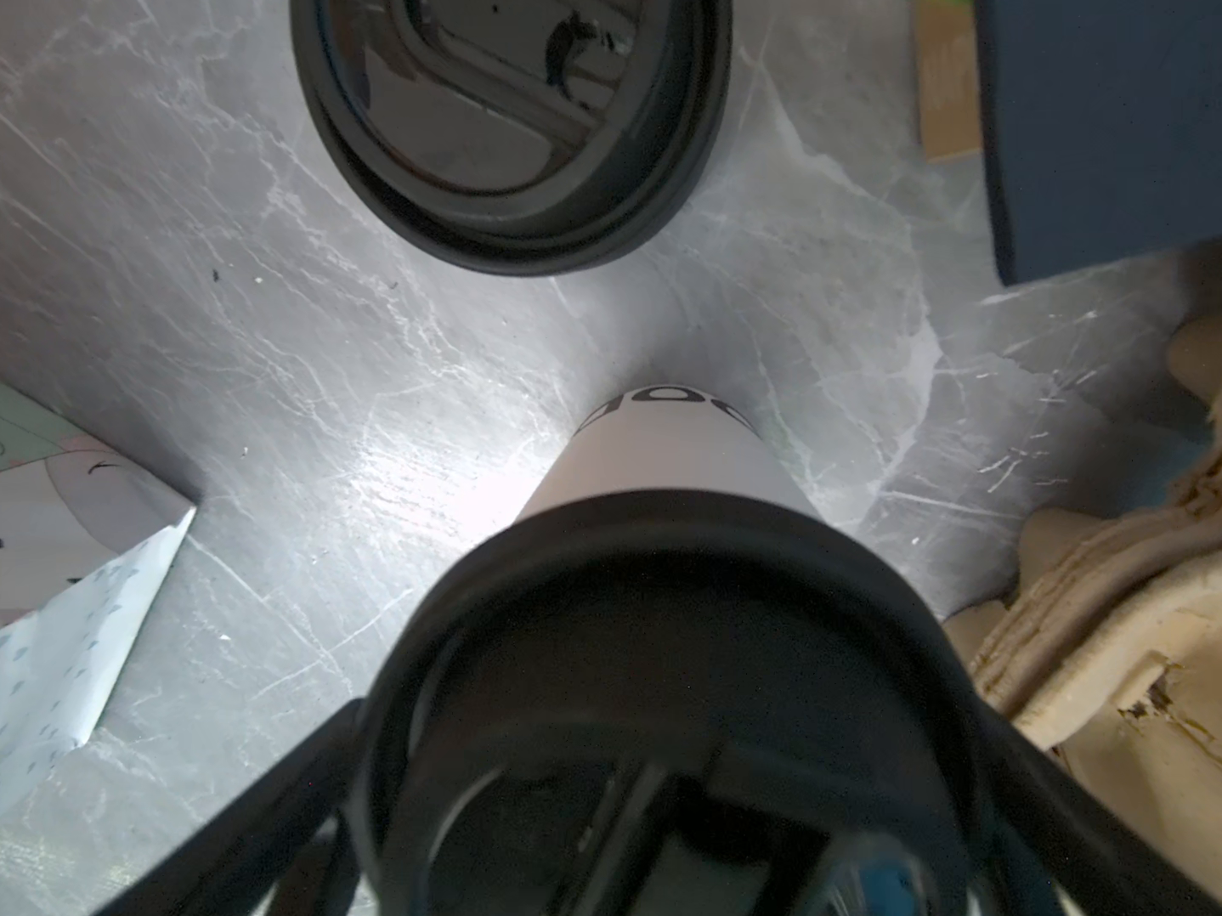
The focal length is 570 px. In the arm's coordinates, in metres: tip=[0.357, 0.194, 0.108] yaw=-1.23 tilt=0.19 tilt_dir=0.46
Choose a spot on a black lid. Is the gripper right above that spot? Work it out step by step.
Black lid: at (514, 42)
Spot straight below the gripper: (662, 479)
Gap right in the picture ≈ -0.026 m
Gap up in the picture ≈ 0.104 m
Picture right, in the arm's axes = (cos(yaw), sin(yaw)) = (cos(-1.23), sin(-1.23)) = (0.334, -0.942)
Picture up, in the arm's axes = (-sin(yaw), cos(yaw)) = (0.942, 0.334)
Move = gap right · picture right + gap up · picture up = -0.026 · (0.334, -0.942) + 0.104 · (0.942, 0.334) = (0.089, 0.059) m
New position = tip + move = (0.357, 0.194) + (0.089, 0.059) = (0.446, 0.253) m
Length of the move = √(0.089² + 0.059²) = 0.107 m
Lined up (within 0.02 m)? 0.107 ≥ 0.02, so no
